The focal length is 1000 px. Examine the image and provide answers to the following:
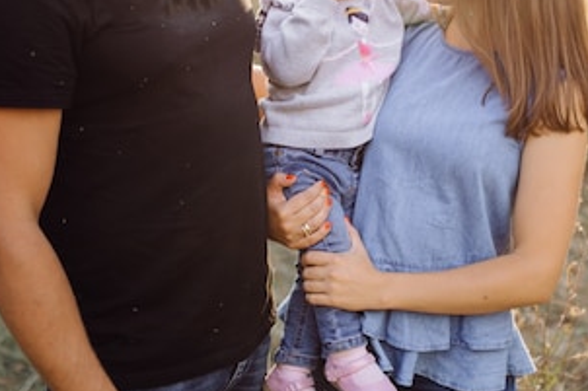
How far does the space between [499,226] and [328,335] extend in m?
0.39

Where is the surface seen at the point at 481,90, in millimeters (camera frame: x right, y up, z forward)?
(358, 200, 1888)

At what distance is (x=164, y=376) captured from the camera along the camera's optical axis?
174 cm

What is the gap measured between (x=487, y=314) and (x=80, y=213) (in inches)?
30.7

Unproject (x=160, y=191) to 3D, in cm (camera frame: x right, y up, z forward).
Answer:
(-22, 1, 167)

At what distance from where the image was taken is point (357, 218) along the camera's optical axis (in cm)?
201

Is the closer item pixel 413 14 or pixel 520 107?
pixel 520 107

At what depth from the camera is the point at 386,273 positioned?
1.90 m

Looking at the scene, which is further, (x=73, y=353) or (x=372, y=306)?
(x=372, y=306)

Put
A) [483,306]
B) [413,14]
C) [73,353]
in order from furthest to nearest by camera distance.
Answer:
1. [413,14]
2. [483,306]
3. [73,353]

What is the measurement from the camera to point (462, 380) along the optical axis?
1.89 metres

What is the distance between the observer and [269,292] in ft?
6.60

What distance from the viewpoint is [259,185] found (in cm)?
188

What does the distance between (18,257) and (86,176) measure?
0.61ft

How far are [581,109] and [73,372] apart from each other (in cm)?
100

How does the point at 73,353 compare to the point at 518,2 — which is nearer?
the point at 73,353

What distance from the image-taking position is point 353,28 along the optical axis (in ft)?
6.81

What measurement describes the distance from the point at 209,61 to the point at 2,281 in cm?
49

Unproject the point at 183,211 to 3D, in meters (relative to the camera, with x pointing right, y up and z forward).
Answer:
(-0.18, -0.03, 1.71)

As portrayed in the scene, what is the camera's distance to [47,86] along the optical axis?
57.6 inches

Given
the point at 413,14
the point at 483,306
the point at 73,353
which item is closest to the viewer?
the point at 73,353

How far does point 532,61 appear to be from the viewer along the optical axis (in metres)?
1.85

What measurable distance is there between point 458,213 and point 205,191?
1.61 ft
